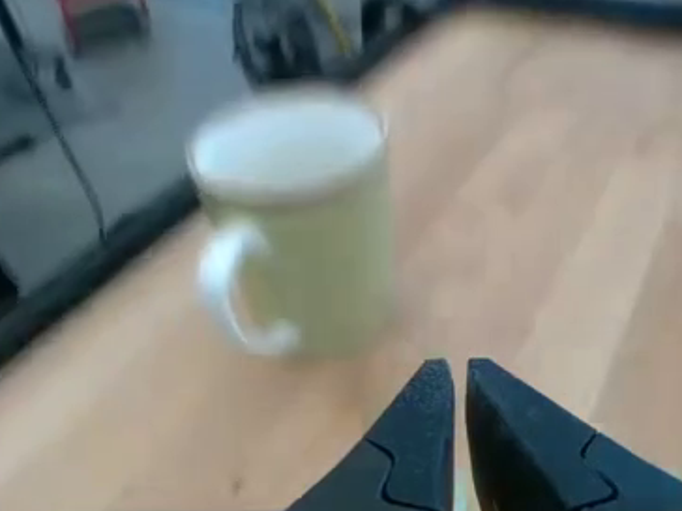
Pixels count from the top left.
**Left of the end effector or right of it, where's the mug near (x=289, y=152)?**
In the photo, the mug near (x=289, y=152) is found to the left of the gripper.

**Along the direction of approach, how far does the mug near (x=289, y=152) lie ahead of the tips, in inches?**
Counting only the direction the gripper points, the mug near (x=289, y=152) is ahead of the jaw tips by 8.4 in.

